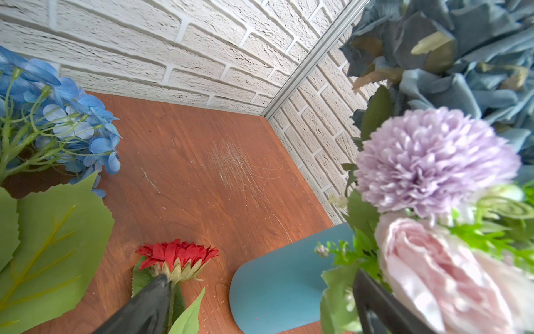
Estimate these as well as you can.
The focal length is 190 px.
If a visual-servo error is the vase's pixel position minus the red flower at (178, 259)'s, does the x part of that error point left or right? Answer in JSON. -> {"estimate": "right"}
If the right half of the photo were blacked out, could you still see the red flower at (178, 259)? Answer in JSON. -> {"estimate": "yes"}
